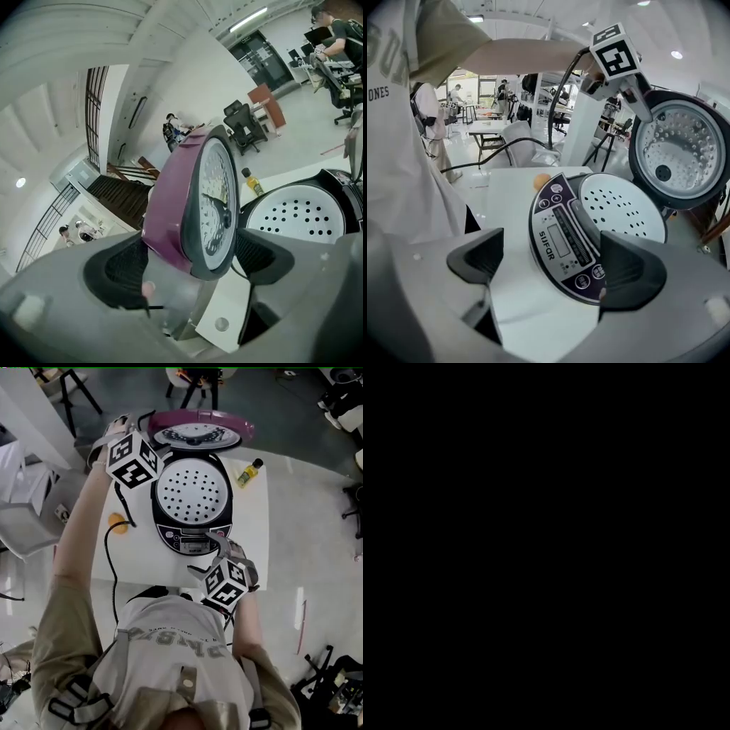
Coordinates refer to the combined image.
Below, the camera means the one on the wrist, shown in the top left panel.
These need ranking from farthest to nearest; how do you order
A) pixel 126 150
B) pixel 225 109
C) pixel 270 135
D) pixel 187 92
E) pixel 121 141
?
pixel 126 150 > pixel 121 141 > pixel 187 92 > pixel 270 135 > pixel 225 109

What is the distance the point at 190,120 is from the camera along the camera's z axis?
2563 millimetres

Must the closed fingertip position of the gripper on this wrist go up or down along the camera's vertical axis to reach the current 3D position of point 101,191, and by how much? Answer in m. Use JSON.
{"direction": "down", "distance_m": 0.340}

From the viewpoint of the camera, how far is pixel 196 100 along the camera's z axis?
2.135 m

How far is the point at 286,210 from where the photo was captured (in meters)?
0.211

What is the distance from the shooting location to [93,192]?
12.105ft

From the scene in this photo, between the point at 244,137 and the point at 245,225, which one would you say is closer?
the point at 245,225

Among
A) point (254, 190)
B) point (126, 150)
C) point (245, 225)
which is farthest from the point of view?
point (126, 150)

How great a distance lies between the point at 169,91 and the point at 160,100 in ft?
1.270

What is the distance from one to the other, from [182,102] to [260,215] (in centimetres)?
290.7

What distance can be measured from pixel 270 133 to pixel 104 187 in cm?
558.6

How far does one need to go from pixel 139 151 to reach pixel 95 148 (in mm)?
1783

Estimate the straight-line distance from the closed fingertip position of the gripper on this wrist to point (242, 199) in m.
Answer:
0.536

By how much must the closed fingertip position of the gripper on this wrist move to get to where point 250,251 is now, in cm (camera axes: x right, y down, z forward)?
(2.9, -0.2, -5.4)

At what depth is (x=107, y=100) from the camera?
5.217 ft

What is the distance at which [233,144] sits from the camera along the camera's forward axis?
227.9 centimetres

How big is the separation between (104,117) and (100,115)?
138 millimetres

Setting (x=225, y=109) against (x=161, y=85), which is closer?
(x=225, y=109)

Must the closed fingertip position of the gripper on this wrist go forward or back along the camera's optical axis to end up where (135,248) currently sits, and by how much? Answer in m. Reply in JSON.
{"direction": "back", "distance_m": 0.050}

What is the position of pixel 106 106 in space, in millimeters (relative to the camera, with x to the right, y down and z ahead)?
(-1607, -1553, 1715)

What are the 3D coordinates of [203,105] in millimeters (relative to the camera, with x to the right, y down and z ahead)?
(509, -1824, 2165)

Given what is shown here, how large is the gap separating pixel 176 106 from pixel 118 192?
3361 mm

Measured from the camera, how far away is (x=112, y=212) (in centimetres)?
196.5

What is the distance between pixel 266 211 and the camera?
25.4cm

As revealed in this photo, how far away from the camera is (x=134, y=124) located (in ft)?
9.259

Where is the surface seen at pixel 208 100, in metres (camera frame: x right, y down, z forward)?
(0.606, -1.887, 2.042)

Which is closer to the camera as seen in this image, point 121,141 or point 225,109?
point 225,109
